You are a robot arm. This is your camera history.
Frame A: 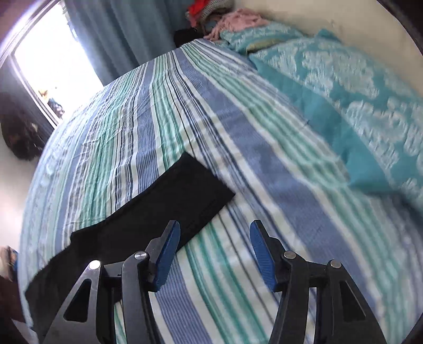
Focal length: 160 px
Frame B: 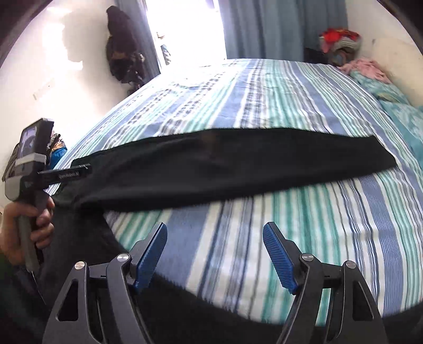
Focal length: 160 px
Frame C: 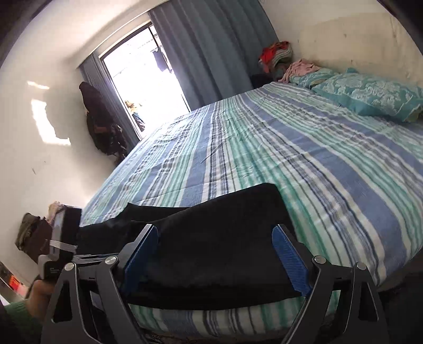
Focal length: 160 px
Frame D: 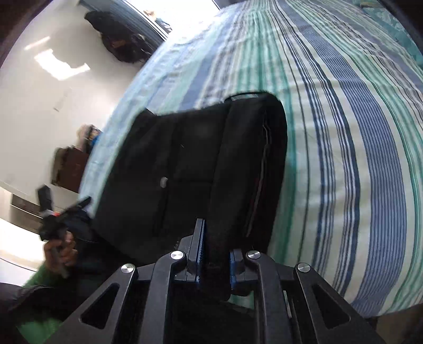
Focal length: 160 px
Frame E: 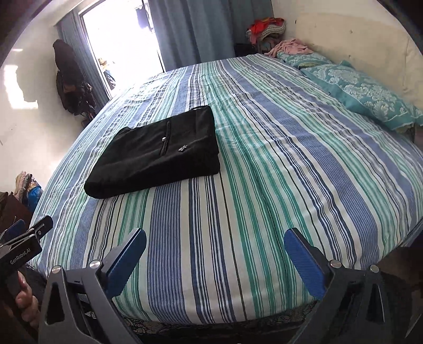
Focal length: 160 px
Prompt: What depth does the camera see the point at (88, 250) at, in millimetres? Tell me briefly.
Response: Approximately 220 mm.

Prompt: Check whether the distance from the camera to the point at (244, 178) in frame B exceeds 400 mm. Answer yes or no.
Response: no

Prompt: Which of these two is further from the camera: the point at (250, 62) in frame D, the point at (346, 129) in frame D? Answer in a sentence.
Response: The point at (250, 62) in frame D is more distant.

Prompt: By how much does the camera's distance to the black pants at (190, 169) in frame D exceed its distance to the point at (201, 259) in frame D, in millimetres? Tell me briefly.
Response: About 93 mm.

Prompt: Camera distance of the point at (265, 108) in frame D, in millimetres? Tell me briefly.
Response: Approximately 125 mm.

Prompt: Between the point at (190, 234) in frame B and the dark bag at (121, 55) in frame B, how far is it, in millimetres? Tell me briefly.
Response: roughly 2421 mm

